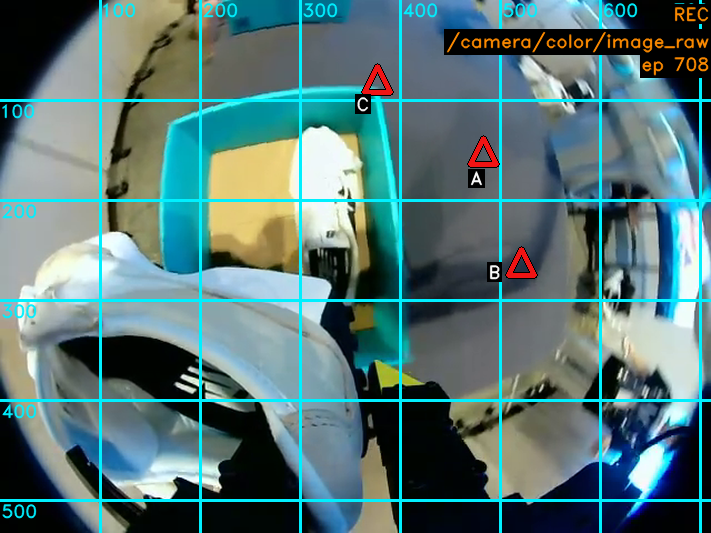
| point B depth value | 0.463 metres |
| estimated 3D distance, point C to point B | 0.535 metres |
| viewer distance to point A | 0.424 metres |
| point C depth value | 0.377 metres |
